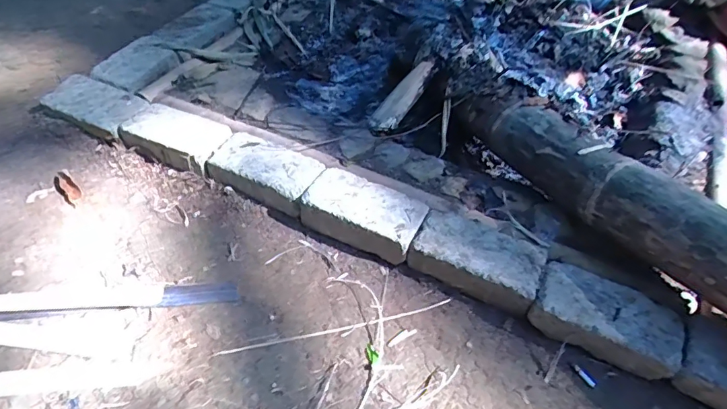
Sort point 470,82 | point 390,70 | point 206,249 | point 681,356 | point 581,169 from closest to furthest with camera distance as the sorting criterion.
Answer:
point 681,356
point 581,169
point 206,249
point 470,82
point 390,70

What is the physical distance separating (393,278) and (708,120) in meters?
0.823

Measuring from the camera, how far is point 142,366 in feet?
2.253

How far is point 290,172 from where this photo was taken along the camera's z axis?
86.4 cm

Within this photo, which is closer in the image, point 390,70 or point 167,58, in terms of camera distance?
point 167,58

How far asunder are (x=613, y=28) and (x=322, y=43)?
0.819 metres

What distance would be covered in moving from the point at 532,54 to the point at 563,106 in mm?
190

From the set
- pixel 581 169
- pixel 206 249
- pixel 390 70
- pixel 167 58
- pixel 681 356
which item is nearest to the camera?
pixel 681 356

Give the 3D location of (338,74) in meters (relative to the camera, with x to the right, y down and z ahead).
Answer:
(-0.069, -0.356, 1.280)

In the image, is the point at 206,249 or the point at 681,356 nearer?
the point at 681,356

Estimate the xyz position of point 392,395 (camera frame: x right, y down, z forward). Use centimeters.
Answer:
(4.1, 27.4, 67.3)

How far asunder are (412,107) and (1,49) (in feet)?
3.635

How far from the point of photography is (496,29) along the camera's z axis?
1.303 meters

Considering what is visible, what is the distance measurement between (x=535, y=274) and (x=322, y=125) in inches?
20.87

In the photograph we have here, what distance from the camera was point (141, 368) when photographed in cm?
68.4

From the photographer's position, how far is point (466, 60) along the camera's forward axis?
1006mm

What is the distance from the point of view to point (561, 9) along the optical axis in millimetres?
1305

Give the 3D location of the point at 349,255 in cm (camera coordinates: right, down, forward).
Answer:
(-2.6, 9.0, 83.0)

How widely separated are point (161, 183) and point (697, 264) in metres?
0.908

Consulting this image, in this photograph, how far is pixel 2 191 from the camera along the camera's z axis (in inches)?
34.87

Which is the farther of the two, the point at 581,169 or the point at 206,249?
the point at 206,249

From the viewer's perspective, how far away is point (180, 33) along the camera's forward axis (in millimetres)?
1190

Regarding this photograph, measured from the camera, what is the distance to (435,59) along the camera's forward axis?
105.6 cm
